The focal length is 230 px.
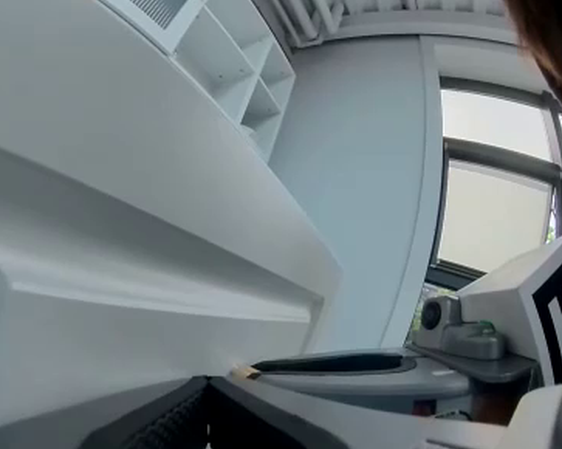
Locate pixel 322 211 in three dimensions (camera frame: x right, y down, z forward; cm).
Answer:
(23.7, -7.6, 138.6)

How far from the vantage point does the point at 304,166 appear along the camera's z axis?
153.4cm

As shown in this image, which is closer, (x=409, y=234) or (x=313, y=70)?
(x=409, y=234)

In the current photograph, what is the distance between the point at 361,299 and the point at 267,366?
1142 mm

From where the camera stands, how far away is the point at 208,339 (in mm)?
104

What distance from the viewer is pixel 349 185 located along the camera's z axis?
54.92 inches

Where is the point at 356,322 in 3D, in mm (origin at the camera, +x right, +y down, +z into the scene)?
(389, 462, 1112)

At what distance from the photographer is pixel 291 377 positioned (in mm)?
103

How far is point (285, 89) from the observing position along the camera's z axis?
4.531 ft

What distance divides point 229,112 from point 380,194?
87.4cm

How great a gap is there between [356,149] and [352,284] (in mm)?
792

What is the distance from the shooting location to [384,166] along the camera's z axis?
1368mm

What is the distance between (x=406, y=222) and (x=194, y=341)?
1.32m

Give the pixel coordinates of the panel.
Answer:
(98, 276)

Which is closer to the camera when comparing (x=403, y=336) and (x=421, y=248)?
(x=403, y=336)

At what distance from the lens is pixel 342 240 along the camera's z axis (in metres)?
1.29

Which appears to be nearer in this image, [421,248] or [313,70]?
[421,248]

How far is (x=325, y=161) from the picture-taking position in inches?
58.82
